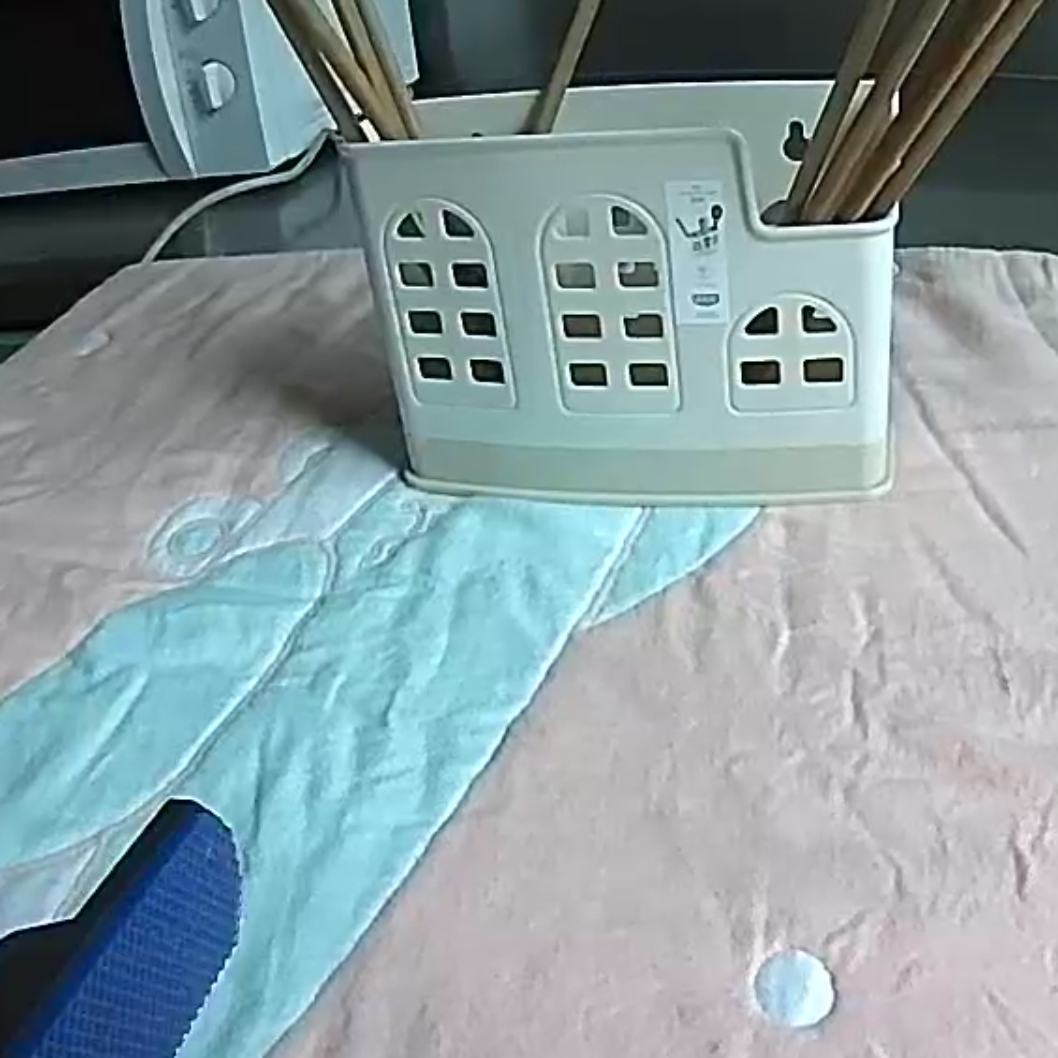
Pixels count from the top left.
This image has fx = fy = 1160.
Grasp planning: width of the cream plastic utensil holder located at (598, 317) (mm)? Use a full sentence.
Width-wise, the cream plastic utensil holder located at (598, 317) comes in at 187 mm.

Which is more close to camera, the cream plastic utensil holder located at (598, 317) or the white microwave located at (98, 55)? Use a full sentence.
From the camera's viewpoint, the closer of the cream plastic utensil holder located at (598, 317) and the white microwave located at (98, 55) is the cream plastic utensil holder.

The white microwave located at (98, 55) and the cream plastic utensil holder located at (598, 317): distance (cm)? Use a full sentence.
As the crow flies, the white microwave located at (98, 55) to the cream plastic utensil holder located at (598, 317) is 73.1 cm.

